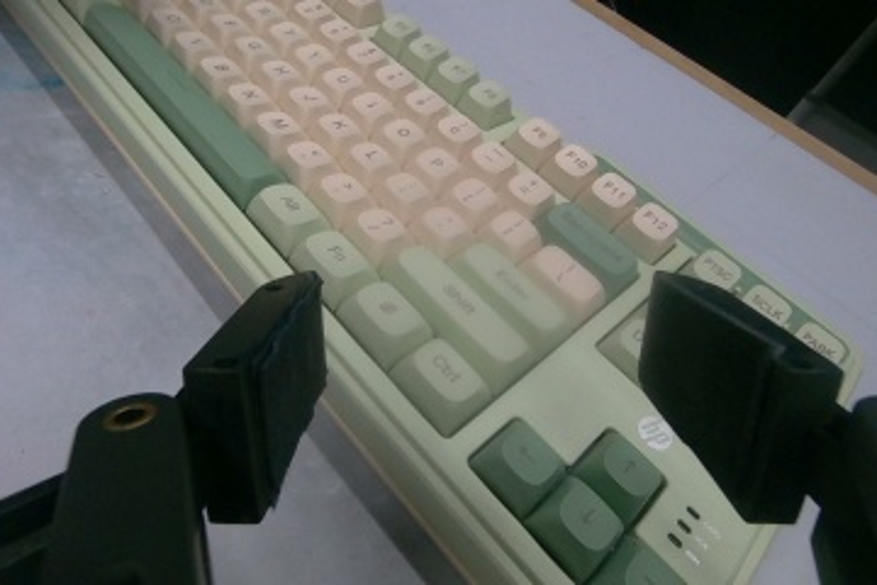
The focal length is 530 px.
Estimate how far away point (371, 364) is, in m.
0.142
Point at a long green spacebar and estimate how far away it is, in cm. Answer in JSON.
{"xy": [237, 164], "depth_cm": 16.7}
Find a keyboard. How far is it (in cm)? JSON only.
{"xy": [342, 157], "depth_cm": 18.5}
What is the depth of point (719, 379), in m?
0.081
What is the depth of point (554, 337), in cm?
15.6
